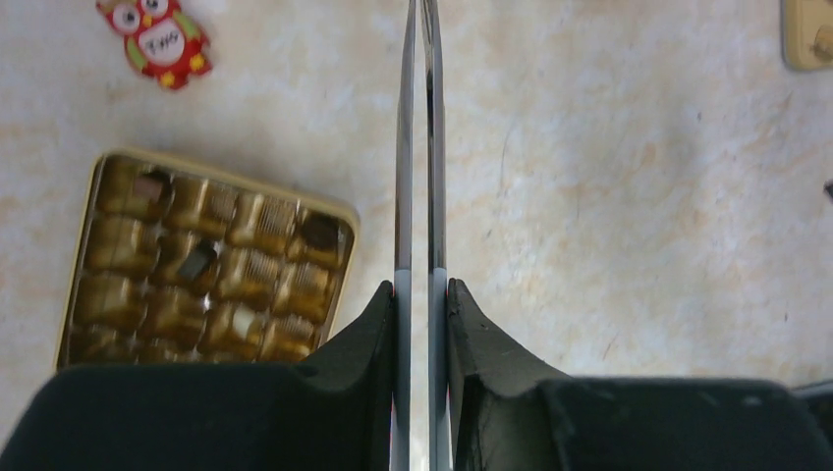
(1) Does reaching the yellow square bear-printed lid mean moving the hand left or right? Format: JSON
Solution: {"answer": "right"}
(2) Does reaching the red owl mean moving the hand left or right? Format: JSON
Solution: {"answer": "left"}
(3) Along the approach axis, how far is the red owl ahead of the jaws, in mm? Format: JSON
Solution: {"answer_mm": 220}
(4) Would the gripper still be short of the yellow square bear-printed lid after advancing 600 mm in the direction it points? Format: JSON
Solution: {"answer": false}
